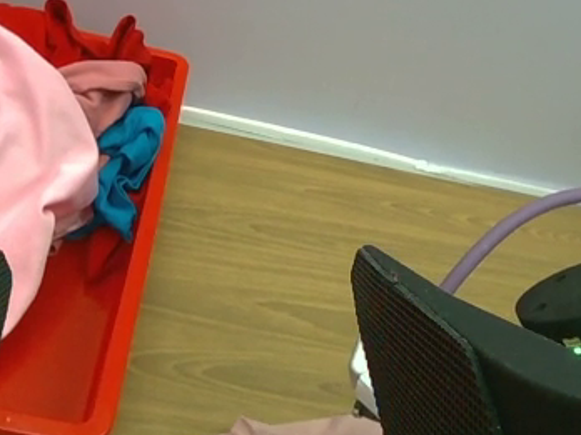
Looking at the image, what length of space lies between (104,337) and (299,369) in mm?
160

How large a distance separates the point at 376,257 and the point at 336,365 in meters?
0.432

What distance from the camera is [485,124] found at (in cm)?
78.9

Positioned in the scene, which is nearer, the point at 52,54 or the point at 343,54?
the point at 52,54

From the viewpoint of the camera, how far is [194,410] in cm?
48.7

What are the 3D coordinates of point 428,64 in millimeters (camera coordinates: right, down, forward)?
(148, -168, 729)

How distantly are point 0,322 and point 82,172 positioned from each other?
0.357 metres

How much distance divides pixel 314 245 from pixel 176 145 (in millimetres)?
184

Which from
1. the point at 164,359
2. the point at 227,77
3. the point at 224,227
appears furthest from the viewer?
the point at 227,77

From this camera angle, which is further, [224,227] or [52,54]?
[224,227]

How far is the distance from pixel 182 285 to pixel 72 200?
13.0 centimetres

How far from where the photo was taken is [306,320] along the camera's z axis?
583 millimetres

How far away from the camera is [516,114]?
30.76 inches

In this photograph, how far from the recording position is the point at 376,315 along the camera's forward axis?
13.9 cm

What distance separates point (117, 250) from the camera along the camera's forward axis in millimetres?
531

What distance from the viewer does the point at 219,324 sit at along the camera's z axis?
0.549m

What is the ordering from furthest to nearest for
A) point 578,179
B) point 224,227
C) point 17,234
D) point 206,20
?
point 578,179, point 206,20, point 224,227, point 17,234

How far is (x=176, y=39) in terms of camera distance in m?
0.693

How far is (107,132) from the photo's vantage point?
0.542m

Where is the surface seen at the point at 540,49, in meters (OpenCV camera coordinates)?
(0.263, -0.180, 0.723)

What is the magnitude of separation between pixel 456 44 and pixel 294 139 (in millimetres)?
203

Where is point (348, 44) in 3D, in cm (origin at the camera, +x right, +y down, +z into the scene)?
(6.1, -18.7, 70.8)
